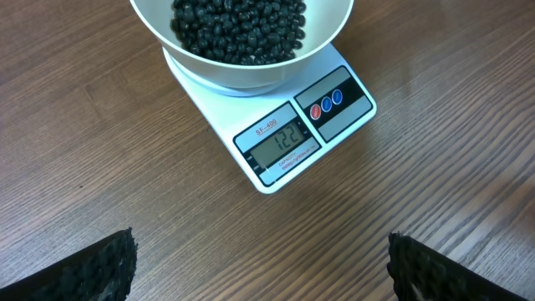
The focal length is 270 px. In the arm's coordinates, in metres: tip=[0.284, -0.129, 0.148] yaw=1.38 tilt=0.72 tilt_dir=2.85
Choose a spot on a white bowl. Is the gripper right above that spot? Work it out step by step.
White bowl: pixel (328, 12)
Where the gripper would land: (252, 232)
Offset right in the picture ~ 0.058 m
Offset up in the picture ~ 0.181 m
Picture right, in the arm's axes = (cos(yaw), sin(yaw)) = (cos(1.38), sin(1.38)) = (0.190, 0.982)
Picture up, in the arm's axes = (-sin(yaw), cos(yaw)) = (-0.982, 0.190)
Move = offset right * picture right + offset up * picture up = 0.058 * (0.190, 0.982) + 0.181 * (-0.982, 0.190) = (-0.167, 0.091) m
Target = tip + move = (0.284, -0.129) + (-0.167, 0.091) = (0.117, -0.038) m
Distance to move = sqrt((-0.167)**2 + 0.091**2) = 0.190 m
Lined up (within 0.02 m)? 0.190 >= 0.02, so no
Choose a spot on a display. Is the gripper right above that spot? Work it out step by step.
Display: pixel (285, 140)
Where the gripper would land: (252, 232)
Offset right in the picture ~ 0.029 m
Offset up in the picture ~ 0.083 m
Picture right, in the arm's axes = (cos(yaw), sin(yaw)) = (cos(1.38), sin(1.38)) = (0.190, 0.982)
Picture up, in the arm's axes = (-sin(yaw), cos(yaw)) = (-0.982, 0.190)
Move = offset right * picture right + offset up * picture up = 0.029 * (0.190, 0.982) + 0.083 * (-0.982, 0.190) = (-0.076, 0.044) m
Target = tip + move = (0.284, -0.129) + (-0.076, 0.044) = (0.208, -0.085) m
Distance to move = sqrt((-0.076)**2 + 0.044**2) = 0.088 m
Lined up (within 0.02 m)? 0.088 >= 0.02, so no
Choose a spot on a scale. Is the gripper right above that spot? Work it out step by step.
Scale: pixel (279, 124)
Where the gripper would land: (252, 232)
Offset right in the picture ~ 0.023 m
Offset up in the picture ~ 0.098 m
Picture right, in the arm's axes = (cos(yaw), sin(yaw)) = (cos(1.38), sin(1.38)) = (0.190, 0.982)
Picture up, in the arm's axes = (-sin(yaw), cos(yaw)) = (-0.982, 0.190)
Move = offset right * picture right + offset up * picture up = 0.023 * (0.190, 0.982) + 0.098 * (-0.982, 0.190) = (-0.092, 0.041) m
Target = tip + move = (0.284, -0.129) + (-0.092, 0.041) = (0.192, -0.088) m
Distance to move = sqrt((-0.092)**2 + 0.041**2) = 0.101 m
Lined up (within 0.02 m)? 0.101 >= 0.02, so no
